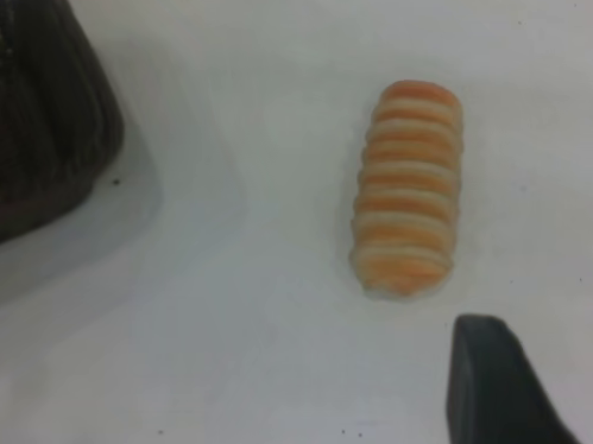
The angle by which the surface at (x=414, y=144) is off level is 1°.
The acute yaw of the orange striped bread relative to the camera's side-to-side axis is 80°.
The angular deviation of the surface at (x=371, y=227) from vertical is 61°.
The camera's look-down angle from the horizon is 65°.
